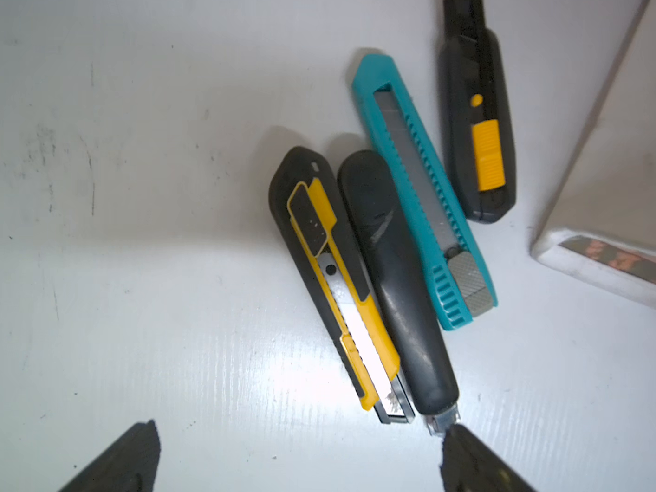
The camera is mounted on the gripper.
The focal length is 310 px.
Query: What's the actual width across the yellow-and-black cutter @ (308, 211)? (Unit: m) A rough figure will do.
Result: 0.03 meters.
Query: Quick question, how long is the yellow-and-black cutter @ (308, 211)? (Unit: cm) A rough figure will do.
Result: 15 centimeters.
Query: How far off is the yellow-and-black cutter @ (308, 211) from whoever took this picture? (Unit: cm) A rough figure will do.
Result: 15 centimeters.
